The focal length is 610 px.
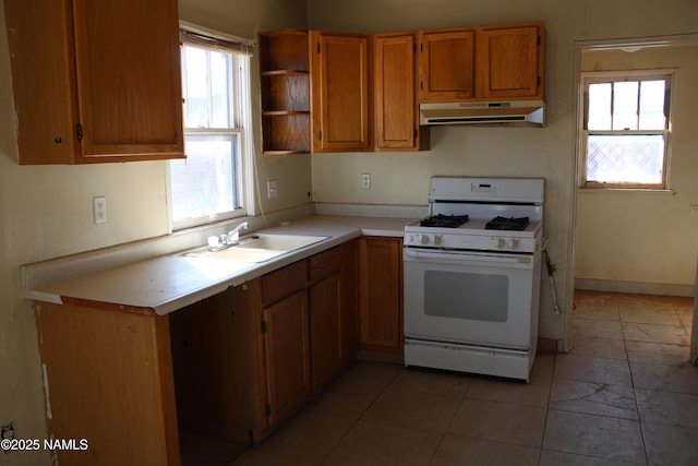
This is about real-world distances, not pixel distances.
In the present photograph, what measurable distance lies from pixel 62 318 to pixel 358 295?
197 centimetres

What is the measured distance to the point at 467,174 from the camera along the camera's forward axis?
13.5 ft

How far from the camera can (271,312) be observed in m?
2.86

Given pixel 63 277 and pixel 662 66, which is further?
pixel 662 66

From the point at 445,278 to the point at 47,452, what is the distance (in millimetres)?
2217

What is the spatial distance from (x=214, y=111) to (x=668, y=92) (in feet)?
12.9

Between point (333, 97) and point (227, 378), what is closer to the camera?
point (227, 378)

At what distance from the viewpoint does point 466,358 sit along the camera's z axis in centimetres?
365

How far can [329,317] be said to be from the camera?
3.50m

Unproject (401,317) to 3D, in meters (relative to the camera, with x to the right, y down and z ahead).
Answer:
(0.33, 0.53, 3.85)

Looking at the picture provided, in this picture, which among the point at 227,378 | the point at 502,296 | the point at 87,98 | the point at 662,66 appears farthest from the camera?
the point at 662,66

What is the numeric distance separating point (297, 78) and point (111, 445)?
2445mm

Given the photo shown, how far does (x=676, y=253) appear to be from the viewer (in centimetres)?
532

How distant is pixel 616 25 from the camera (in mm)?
3701

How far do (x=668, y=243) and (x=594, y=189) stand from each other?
771mm

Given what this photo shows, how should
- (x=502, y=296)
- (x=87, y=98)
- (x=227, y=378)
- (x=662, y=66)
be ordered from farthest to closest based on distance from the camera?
(x=662, y=66)
(x=502, y=296)
(x=227, y=378)
(x=87, y=98)

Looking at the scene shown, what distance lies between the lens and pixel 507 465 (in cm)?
269

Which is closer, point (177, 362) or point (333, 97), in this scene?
point (177, 362)

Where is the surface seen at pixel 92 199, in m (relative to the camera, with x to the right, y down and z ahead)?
(-1.09, -0.14, 2.59)

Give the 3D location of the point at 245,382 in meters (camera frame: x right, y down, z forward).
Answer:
(-0.48, 0.70, 2.84)

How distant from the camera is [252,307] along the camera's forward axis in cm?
278

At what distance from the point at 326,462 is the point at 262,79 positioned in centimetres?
231

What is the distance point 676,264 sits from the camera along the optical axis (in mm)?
5320
